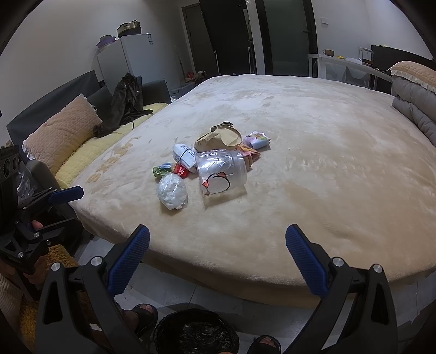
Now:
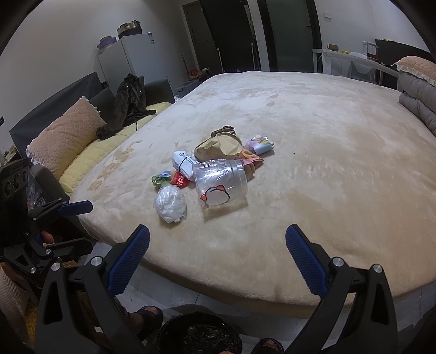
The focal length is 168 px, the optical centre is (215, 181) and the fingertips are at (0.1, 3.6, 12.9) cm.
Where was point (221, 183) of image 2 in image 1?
[222, 170]
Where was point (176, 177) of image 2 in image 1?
[177, 168]
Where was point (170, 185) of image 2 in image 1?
[172, 173]
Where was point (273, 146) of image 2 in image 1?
[269, 142]
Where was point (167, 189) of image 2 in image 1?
[170, 177]
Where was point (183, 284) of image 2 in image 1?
[182, 273]
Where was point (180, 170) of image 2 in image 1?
[181, 162]
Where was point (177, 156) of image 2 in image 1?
[178, 148]
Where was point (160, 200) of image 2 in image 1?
[163, 187]
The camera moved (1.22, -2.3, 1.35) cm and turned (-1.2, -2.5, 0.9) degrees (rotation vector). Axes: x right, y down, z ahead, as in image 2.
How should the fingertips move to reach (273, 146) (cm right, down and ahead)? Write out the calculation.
Match in image 1: (269, 142)
Lens distortion: small
With the camera's turn undone = (269, 142) rotated by (1.2, 2.5, -0.9) degrees = (277, 137)
Disparity in y = 137 − 146 = -9 px, too small to triangulate
Depth by eye ≈ 33.0 cm
Right of the camera ≈ 12.0 cm
Down from the camera ≈ -7.1 cm
Offset = (right, down, depth) − fingertips = (12.0, -7.1, 33.0) − (0.1, 3.6, 12.9) = (11.9, -10.7, 20.1) cm
Between the fingers? no
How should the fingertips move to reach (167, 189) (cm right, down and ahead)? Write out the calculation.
Match in image 1: (170, 177)
Lens distortion: small
With the camera's turn undone = (170, 177) rotated by (1.2, 2.5, -0.9) degrees = (178, 174)
Disparity in y = 174 − 189 = -15 px
Pixels from centre = 174 − 181 = -7 px
Depth = (focal length × move down − pixels from centre × move ahead) / disparity = (168 × (-2.3) − (-7) × 1.35) / (-15) = (-386.4 − (-9.45)) / (-15) = -376.95 / (-15) = 25.1 cm
Right of the camera ≈ -7.4 cm
Down from the camera ≈ 1.3 cm
Offset = (right, down, depth) − fingertips = (-7.4, 1.3, 25.1) − (0.1, 3.6, 12.9) = (-7.5, -2.3, 12.2) cm
Between the fingers? no
